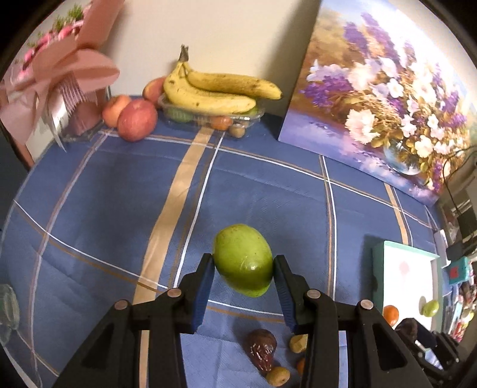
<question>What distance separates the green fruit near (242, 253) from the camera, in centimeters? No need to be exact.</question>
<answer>10 centimeters</answer>
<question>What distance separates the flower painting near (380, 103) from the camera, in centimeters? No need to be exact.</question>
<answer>22 centimeters</answer>
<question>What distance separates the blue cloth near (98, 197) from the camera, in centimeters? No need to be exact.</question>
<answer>21 centimeters</answer>
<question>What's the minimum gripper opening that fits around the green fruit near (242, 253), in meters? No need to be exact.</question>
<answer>0.03 meters</answer>
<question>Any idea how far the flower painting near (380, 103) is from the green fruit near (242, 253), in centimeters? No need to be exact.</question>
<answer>37 centimeters</answer>
